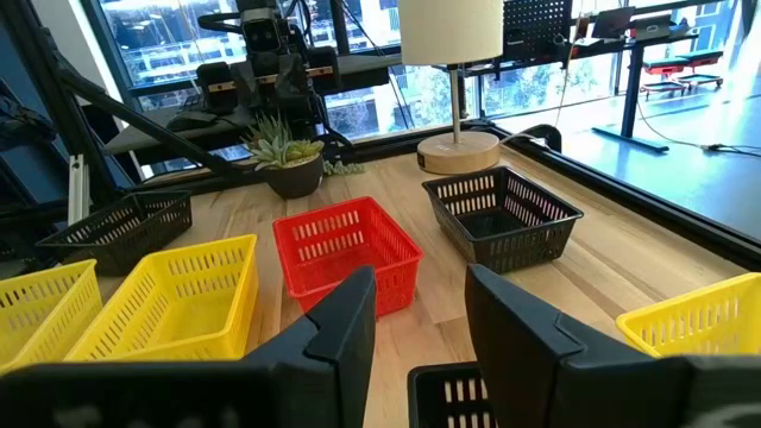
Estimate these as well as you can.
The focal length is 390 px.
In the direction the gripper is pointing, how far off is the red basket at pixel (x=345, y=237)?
Approximately 0.315 meters.

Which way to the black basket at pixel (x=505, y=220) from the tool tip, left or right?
Right.

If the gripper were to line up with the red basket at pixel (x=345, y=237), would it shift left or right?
Left.

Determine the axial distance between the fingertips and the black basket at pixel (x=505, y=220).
Approximately 0.343 meters.

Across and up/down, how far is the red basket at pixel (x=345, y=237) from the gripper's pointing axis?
Left by 0.058 meters; down by 0.125 meters.

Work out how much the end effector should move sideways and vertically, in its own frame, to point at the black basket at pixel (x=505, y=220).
Right by 0.136 meters; down by 0.115 meters.

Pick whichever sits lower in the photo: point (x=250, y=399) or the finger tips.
Point (x=250, y=399).

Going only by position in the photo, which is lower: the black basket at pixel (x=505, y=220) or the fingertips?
The fingertips.

